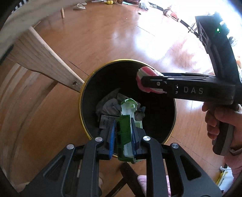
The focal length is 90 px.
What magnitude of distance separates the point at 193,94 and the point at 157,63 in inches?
26.29

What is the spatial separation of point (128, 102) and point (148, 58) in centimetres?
62.6

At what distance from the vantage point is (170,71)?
2.124ft

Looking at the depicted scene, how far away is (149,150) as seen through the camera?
0.212ft

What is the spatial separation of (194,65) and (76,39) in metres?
1.298

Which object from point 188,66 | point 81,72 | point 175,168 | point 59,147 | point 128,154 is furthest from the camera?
point 188,66

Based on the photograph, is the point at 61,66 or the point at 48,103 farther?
the point at 48,103

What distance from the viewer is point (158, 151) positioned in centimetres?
6.1

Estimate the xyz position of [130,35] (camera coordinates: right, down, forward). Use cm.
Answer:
(7.8, -56.5, 69.4)

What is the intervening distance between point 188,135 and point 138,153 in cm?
66.8

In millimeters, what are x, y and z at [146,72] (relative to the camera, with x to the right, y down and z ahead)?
(40, -42, 142)

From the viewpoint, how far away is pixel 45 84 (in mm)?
413

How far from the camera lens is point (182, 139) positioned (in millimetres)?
483

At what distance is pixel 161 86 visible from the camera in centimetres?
11.3

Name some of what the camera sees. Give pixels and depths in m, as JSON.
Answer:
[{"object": "wood floor", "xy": [106, 37], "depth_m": 0.620}, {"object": "bin", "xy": [84, 106], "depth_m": 0.197}, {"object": "table leg", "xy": [50, 62], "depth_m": 0.112}]

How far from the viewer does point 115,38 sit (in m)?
0.639

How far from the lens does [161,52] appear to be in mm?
713

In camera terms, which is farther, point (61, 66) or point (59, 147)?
point (59, 147)
